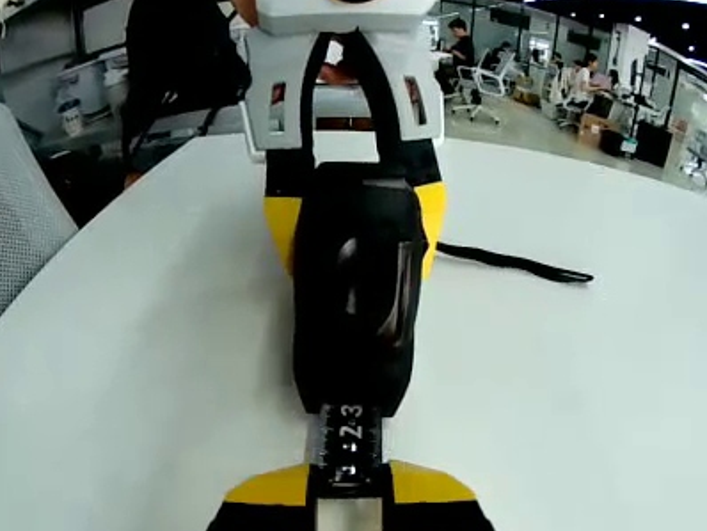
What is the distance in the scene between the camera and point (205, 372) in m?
0.166

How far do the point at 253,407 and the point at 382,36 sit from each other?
0.178 m

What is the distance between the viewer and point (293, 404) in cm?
15.5

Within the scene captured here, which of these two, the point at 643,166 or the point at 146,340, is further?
the point at 643,166

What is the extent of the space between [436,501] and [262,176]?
339 millimetres

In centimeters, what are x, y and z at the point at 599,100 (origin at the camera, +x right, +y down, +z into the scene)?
(317.8, -220.9, 379.1)

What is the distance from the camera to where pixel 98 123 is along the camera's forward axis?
1039 mm

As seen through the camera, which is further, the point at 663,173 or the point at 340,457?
the point at 663,173

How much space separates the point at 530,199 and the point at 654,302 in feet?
0.544

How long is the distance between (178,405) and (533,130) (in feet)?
15.397

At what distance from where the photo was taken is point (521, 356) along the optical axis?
0.592ft

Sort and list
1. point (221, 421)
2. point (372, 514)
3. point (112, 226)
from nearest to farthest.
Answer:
point (372, 514)
point (221, 421)
point (112, 226)

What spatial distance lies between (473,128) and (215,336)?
3998 mm

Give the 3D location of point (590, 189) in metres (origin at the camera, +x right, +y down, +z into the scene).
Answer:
(0.293, -0.099, 0.394)

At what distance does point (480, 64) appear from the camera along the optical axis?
174.43 inches

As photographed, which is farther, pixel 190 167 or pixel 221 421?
pixel 190 167

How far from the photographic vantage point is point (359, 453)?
115mm

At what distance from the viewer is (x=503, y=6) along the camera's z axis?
4.492 meters

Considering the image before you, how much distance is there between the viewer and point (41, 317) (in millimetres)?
188

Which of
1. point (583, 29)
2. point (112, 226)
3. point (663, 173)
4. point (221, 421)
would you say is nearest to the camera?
point (221, 421)

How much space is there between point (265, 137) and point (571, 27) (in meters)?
6.629

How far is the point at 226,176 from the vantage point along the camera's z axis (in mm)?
366

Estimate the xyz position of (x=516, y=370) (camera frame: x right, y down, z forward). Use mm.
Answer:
(82, 52, 172)
